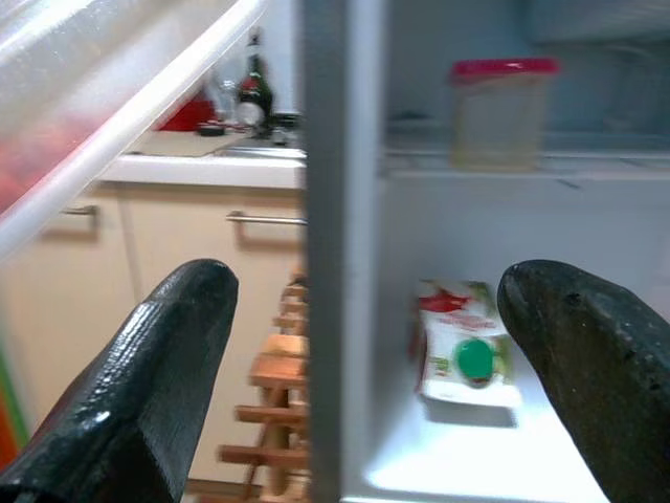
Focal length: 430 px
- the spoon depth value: Not found.
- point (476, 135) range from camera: 315 mm.
